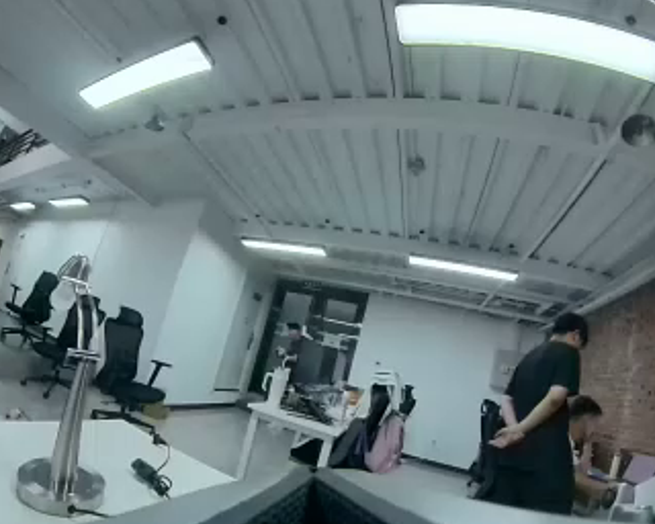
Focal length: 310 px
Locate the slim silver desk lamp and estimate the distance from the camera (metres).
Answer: (66, 416), 0.34 meters
